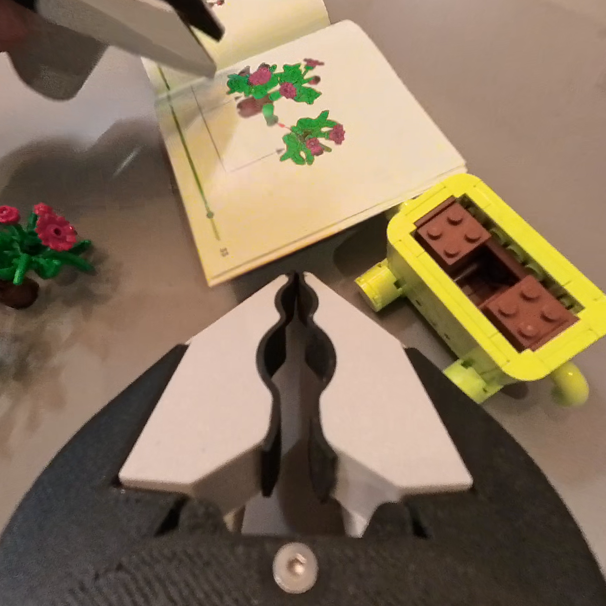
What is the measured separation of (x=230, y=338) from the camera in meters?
0.10

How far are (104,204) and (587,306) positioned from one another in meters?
0.21

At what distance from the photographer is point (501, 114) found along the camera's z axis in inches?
7.21

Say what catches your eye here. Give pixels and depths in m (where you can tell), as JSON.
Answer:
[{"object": "lime planter", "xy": [499, 286]}, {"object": "open booklet", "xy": [315, 151], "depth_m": 0.154}]

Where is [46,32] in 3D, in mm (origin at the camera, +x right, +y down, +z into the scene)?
(-95, -100, 139)

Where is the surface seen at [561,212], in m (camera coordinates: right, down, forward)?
(0.111, -0.039, 0.163)

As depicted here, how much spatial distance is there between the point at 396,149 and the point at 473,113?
68 millimetres

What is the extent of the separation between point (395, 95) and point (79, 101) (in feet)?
0.60

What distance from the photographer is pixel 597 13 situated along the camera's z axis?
0.646 feet

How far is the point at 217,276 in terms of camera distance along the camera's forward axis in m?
0.14

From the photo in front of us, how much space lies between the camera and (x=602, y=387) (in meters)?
0.14

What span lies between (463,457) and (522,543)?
0.049 feet

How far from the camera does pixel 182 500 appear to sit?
6.1 centimetres

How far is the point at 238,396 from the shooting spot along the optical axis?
3.15 inches

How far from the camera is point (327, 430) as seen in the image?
0.07 m
